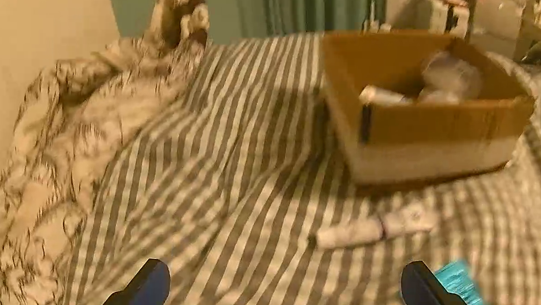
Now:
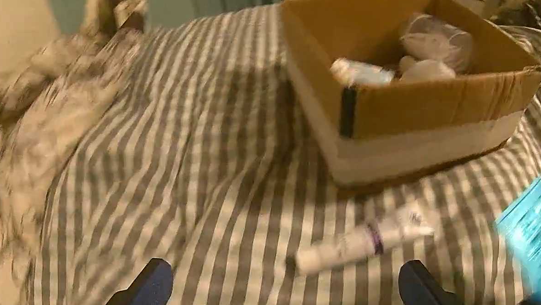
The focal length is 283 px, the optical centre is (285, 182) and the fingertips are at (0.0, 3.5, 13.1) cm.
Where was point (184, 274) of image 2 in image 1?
[225, 235]
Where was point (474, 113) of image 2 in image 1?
[471, 133]
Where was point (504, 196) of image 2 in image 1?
[494, 206]
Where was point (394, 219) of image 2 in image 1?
[400, 215]
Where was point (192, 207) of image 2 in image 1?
[236, 191]
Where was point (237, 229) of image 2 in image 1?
[272, 207]
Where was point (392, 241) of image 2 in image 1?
[396, 231]
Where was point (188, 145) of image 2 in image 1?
[236, 144]
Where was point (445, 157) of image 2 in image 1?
[446, 169]
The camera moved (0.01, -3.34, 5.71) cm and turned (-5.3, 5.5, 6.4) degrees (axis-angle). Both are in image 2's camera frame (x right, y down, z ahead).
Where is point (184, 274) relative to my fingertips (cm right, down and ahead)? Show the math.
Same point in image 1: (225, 235)
Lens distortion: too large to triangulate
Estimated depth ≈ 17.8 cm
Right of the camera ≈ -6.9 cm
Down from the camera ≈ 6.3 cm
From the fingertips = (right, down, depth) - fingertips = (-6.9, 6.3, 17.8) - (0.0, 3.5, 13.1) = (-6.9, 2.8, 4.7) cm
Would the fingertips close on that exact spot? no
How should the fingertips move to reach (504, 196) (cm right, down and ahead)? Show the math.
Same point in image 1: (494, 206)
Lens distortion: significant, but it mostly cancels in the depth
Without the rotation = (494, 206) rotated by (5.3, -5.5, -6.4) degrees = (455, 159)
Disparity in x = 455 - 504 = -49 px
Pixels from centre = 455 - 285 = 170 px
Depth = (focal length × move right - pixels from centre × move ahead) / disparity = (283 × 0.01 - 170 × 5.71) / (-49) = (2.83 - 970.7) / (-49) = -967.87 / (-49) = 19.8 cm
Right of the camera ≈ 19.7 cm
Down from the camera ≈ 1.3 cm
From the fingertips = (right, down, depth) - fingertips = (19.7, 1.3, 19.8) - (0.0, 3.5, 13.1) = (19.7, -2.2, 6.7) cm
Would the fingertips close on that exact spot? no
